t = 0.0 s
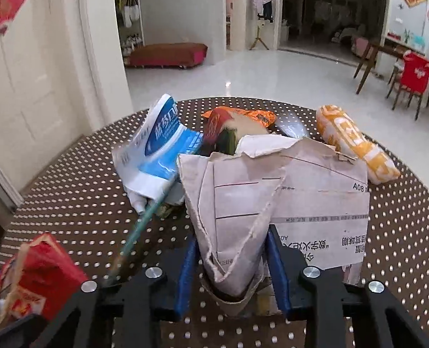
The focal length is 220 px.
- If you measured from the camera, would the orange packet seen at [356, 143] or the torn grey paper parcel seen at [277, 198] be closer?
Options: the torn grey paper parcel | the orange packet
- the torn grey paper parcel
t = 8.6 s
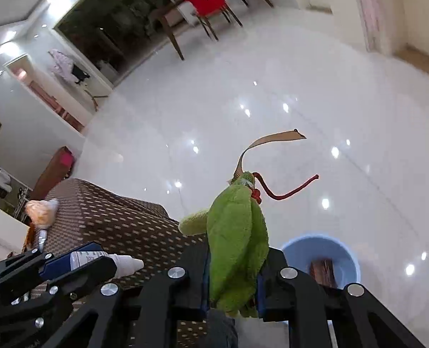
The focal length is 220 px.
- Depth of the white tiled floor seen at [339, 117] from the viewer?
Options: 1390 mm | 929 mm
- 929 mm
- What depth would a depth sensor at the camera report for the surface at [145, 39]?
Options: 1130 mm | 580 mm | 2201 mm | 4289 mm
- 4289 mm
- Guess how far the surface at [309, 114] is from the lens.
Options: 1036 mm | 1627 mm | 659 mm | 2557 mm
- 1036 mm
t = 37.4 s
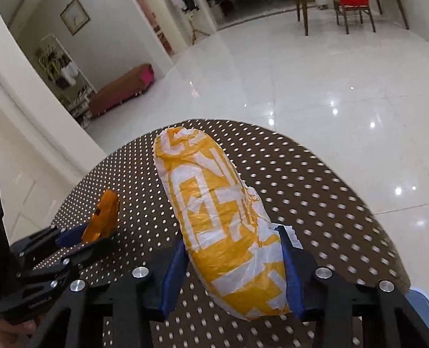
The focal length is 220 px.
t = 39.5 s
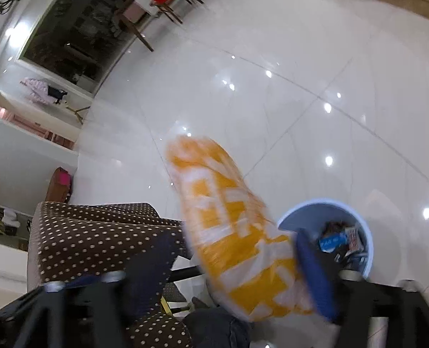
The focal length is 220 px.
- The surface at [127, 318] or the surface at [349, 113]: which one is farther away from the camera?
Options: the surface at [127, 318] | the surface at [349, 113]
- the surface at [349, 113]
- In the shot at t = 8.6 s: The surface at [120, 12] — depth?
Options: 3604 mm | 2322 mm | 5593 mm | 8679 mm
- 3604 mm
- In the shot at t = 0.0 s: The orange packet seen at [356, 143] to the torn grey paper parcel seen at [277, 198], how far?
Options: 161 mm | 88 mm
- 161 mm
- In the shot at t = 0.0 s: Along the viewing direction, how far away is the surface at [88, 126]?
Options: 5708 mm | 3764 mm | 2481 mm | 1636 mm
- 1636 mm
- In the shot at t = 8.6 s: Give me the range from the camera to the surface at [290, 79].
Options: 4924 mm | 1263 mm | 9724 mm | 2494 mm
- 1263 mm
